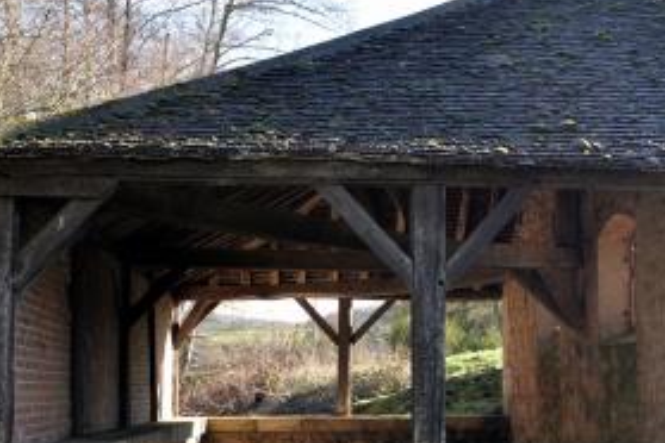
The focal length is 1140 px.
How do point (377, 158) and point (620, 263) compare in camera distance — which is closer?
point (377, 158)

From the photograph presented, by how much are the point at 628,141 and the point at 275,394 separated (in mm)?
14942

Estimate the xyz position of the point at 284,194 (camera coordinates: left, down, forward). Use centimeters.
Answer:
(45, -26, 1113)

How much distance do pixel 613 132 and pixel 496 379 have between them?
1128 cm

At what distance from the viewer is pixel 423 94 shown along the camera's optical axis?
27.7ft

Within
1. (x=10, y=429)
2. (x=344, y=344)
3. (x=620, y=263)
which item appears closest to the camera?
(x=10, y=429)

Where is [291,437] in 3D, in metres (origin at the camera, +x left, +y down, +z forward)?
(0.55, 2.93, 15.47)

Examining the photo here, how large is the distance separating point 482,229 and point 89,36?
9.82 m

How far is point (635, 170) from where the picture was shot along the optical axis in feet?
24.4

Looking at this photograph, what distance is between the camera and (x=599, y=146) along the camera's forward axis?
299 inches

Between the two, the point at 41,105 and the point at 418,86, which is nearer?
the point at 418,86

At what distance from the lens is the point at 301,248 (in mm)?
12410

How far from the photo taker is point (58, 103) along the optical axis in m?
12.3

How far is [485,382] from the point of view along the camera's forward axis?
61.0 ft

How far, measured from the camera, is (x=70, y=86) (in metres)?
13.2

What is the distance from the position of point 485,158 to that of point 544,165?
0.40 meters

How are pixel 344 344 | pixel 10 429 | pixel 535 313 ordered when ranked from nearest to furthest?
pixel 10 429, pixel 535 313, pixel 344 344

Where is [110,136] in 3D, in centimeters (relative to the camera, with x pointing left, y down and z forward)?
(142, -54, 764)

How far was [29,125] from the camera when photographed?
795 centimetres

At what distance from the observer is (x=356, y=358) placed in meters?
23.6

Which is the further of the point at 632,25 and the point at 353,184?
the point at 632,25

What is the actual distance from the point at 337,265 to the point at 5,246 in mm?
4701

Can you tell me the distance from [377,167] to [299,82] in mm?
1244
